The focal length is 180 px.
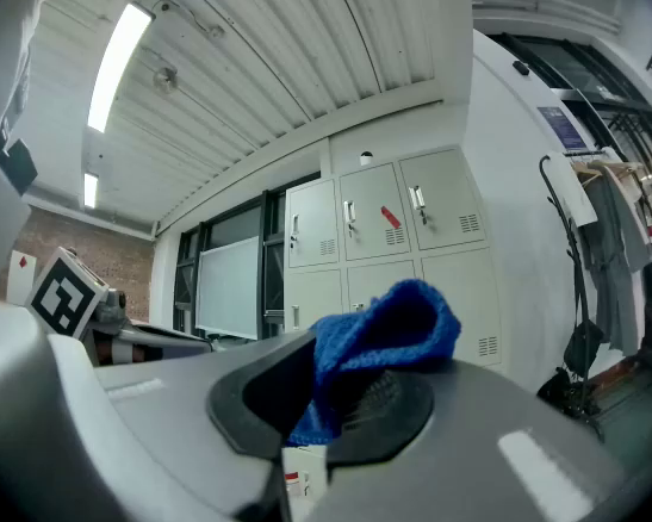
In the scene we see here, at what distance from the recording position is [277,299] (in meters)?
1.848

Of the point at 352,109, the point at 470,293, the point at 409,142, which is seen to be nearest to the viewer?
the point at 470,293

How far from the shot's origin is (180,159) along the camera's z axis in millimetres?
1673

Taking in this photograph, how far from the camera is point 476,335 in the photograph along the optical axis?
0.489 metres

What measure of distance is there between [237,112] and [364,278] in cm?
184.5

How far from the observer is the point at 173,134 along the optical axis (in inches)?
51.15

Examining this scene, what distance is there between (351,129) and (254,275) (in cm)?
187.5

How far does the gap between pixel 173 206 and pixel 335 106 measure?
331.8 centimetres

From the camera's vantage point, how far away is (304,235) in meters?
0.841

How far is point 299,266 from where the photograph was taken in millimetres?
822

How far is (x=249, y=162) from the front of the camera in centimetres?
183.3

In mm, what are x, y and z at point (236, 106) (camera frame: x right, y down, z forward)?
(-825, -1394, 1199)

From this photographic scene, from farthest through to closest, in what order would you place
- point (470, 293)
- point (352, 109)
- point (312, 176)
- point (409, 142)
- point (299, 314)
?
point (312, 176)
point (352, 109)
point (409, 142)
point (299, 314)
point (470, 293)

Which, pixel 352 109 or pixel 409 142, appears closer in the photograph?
pixel 409 142

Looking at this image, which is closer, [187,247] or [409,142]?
[409,142]

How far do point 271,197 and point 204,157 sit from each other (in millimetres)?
998

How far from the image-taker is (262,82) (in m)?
1.023

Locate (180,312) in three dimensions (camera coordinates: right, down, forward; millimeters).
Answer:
(-2790, 1054, 2881)

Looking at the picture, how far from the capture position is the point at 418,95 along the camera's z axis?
1056 mm

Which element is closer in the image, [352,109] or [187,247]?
[352,109]

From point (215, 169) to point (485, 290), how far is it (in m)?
2.832

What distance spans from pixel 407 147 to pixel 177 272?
4.184m

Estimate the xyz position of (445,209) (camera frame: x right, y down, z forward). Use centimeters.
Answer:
(45.6, -19.1, 59.5)
